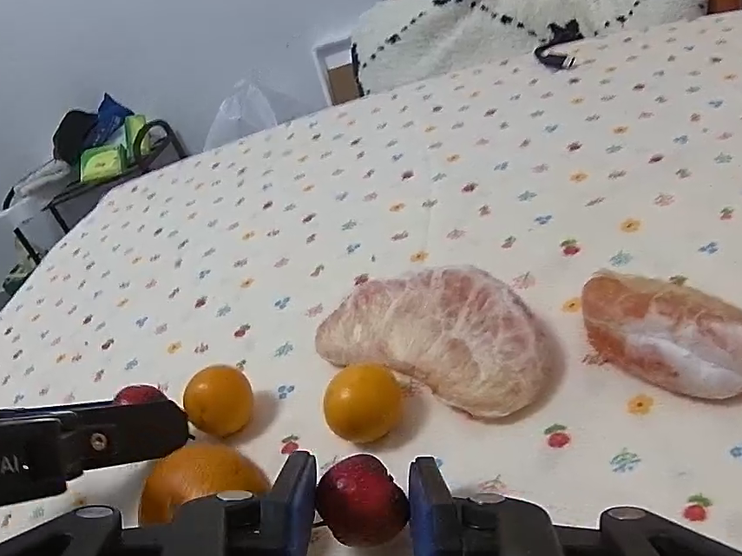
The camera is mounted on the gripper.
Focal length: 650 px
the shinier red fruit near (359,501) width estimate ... 1.6 cm
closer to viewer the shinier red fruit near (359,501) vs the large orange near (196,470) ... The shinier red fruit
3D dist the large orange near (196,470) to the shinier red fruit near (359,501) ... 6.1 cm
